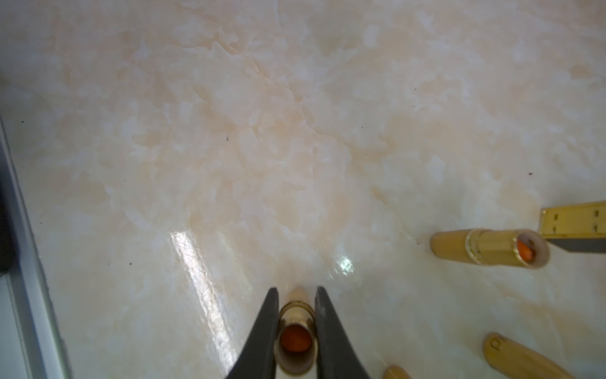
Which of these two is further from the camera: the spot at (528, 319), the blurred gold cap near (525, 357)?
the spot at (528, 319)
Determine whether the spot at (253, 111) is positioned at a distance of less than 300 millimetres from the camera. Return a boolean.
true
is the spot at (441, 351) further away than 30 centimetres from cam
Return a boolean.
false
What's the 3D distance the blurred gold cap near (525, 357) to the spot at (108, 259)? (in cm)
about 26.1 centimetres
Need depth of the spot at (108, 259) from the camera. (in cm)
about 14.7 centimetres
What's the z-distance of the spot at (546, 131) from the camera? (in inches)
about 6.9 inches
